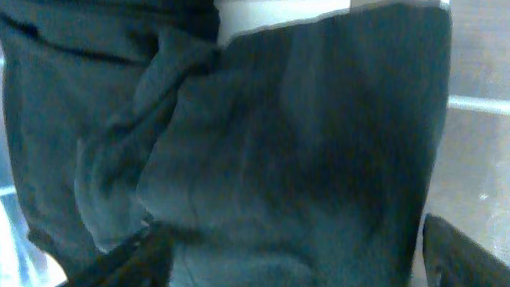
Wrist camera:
[INFO] the black garment near (258,142) in-plane TCP correction: 9 millimeters left; 14 millimeters up
[INFO] remaining end effector advance to the black garment near (258,142): 34 millimeters
